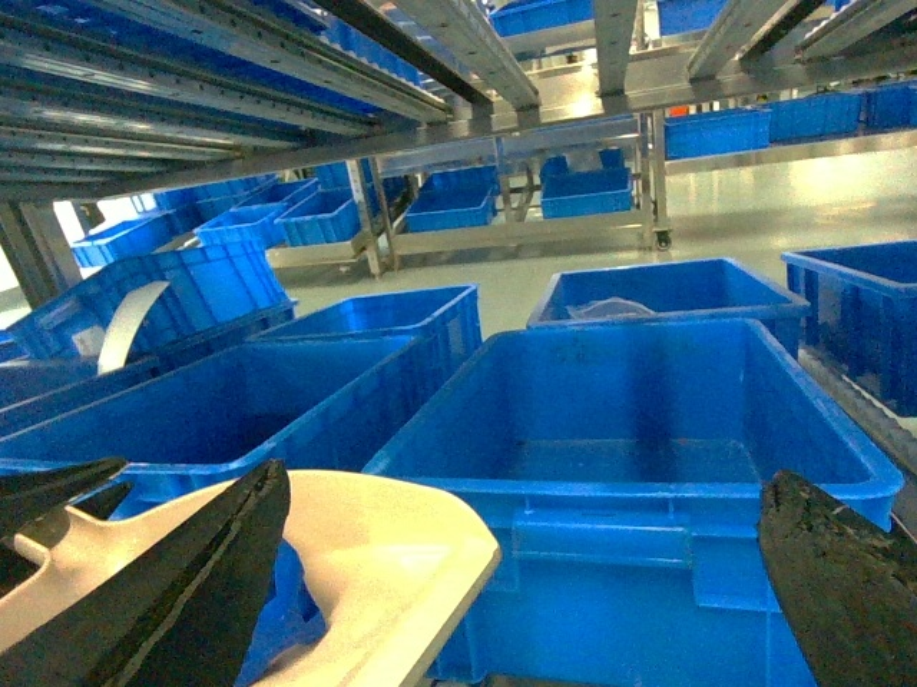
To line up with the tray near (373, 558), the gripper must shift left.
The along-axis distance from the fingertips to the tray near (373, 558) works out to 13.6 centimeters.
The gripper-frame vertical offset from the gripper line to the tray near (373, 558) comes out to 18.2 centimeters down.
